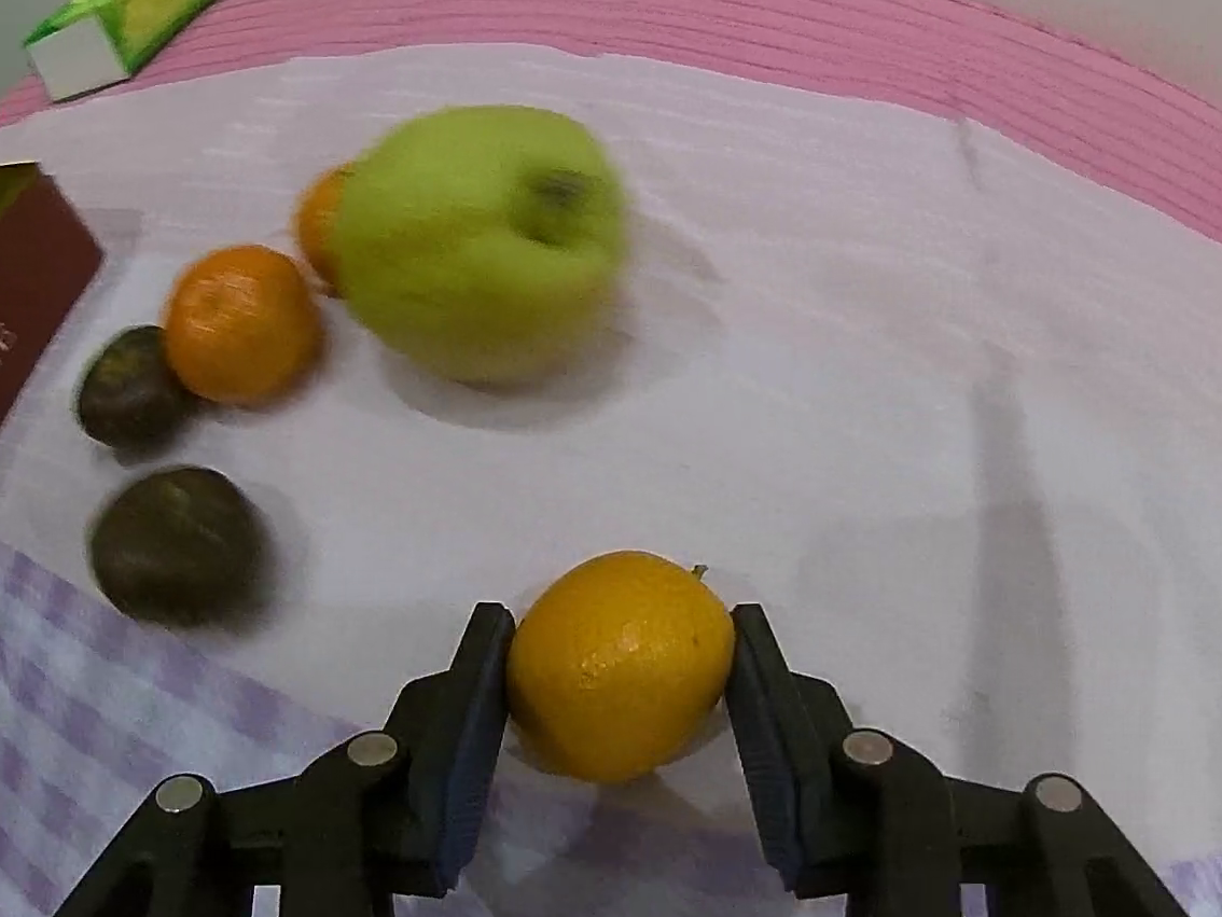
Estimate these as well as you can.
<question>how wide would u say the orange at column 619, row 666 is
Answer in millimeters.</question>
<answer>34mm</answer>
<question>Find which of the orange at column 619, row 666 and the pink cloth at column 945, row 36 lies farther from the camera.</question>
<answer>the pink cloth</answer>
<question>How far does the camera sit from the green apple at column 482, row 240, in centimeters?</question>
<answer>11cm</answer>
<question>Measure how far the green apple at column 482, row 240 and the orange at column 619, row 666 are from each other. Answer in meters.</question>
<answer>0.07m</answer>
